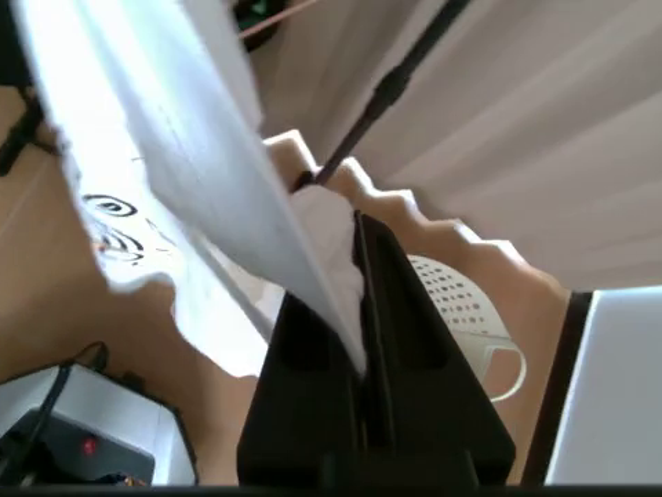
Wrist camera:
[INFO] est. distance the surface at (105, 438) to the surface at (311, 20): 92.6 centimeters
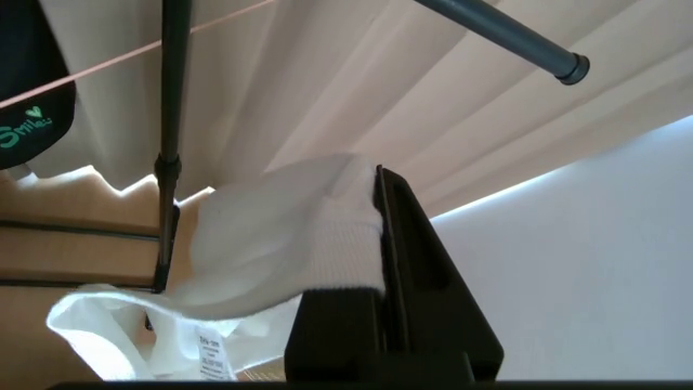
[INFO] est. distance the surface at (528, 271) to the surface at (499, 307): 16.9 centimeters
